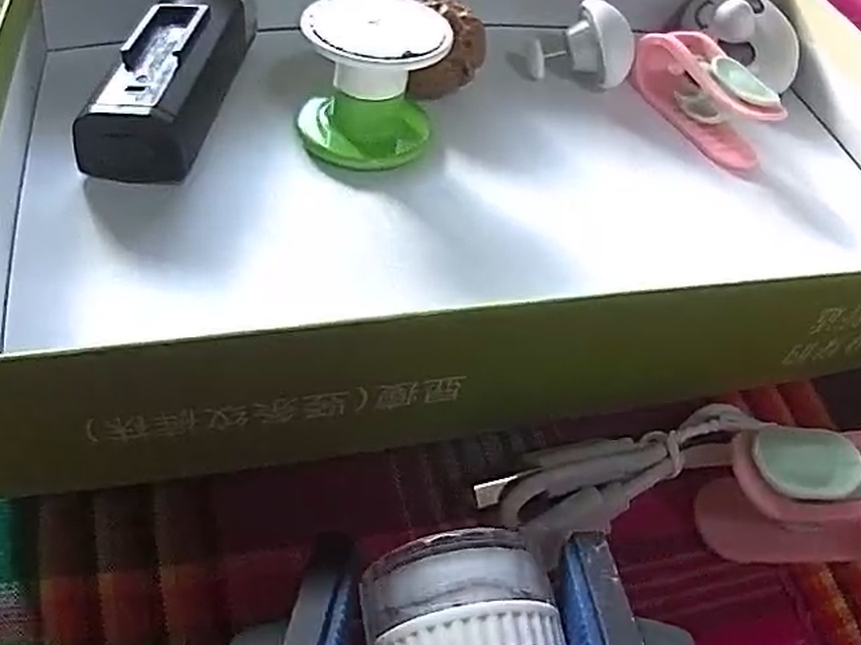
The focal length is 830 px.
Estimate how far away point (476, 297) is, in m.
0.170
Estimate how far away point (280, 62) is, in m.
0.211
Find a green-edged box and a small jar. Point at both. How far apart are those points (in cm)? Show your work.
Green-edged box: at (307, 340), depth ~ 11.3 cm
Small jar: at (462, 624), depth ~ 10.2 cm
Offset across the image ~ 4.2 cm
Depth offset = 11.3 - 10.2 = 1.1 cm
Distance = sqrt(offset across the image**2 + depth offset**2) = sqrt(4.2**2 + 1.1**2) = 4.3 cm
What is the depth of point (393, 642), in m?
0.104
